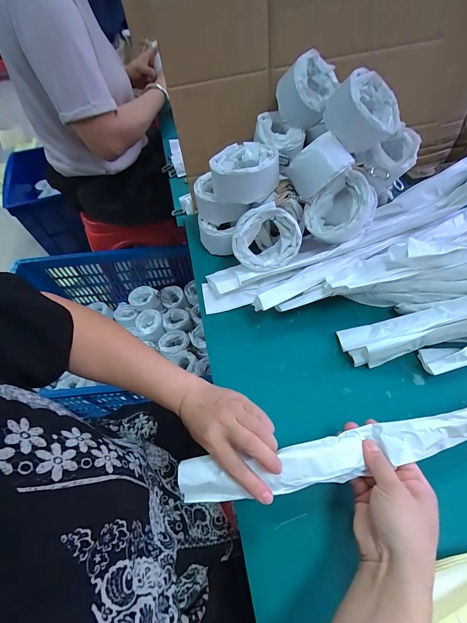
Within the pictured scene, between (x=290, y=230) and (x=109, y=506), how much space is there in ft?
1.247

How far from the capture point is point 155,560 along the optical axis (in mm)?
220

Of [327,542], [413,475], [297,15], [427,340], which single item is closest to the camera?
[413,475]

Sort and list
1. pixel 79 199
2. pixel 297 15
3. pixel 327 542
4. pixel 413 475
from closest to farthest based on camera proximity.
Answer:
pixel 413 475
pixel 327 542
pixel 297 15
pixel 79 199

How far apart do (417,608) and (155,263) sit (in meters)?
0.993

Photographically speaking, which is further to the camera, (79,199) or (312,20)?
(79,199)

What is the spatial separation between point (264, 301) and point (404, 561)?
280mm

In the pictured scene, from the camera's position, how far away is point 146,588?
196mm

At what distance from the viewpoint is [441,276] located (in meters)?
0.392

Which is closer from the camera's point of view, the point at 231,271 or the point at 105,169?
the point at 231,271

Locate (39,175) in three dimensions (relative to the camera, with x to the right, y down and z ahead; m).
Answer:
(-1.016, -0.711, 1.465)

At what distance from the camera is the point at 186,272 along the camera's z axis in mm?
1058

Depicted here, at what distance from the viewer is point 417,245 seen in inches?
14.69

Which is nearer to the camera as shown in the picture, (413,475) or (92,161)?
(413,475)

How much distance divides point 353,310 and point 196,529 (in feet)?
1.242

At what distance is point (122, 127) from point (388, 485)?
2.507ft

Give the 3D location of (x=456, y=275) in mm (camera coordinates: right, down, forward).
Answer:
(311, -50, 391)

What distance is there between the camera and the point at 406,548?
0.735 ft

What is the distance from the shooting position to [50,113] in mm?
671

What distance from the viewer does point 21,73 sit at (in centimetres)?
64.2

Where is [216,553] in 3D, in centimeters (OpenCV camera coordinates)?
(-2.2, 31.4, 36.4)

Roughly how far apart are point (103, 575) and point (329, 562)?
0.762 feet

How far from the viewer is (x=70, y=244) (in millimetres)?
1436
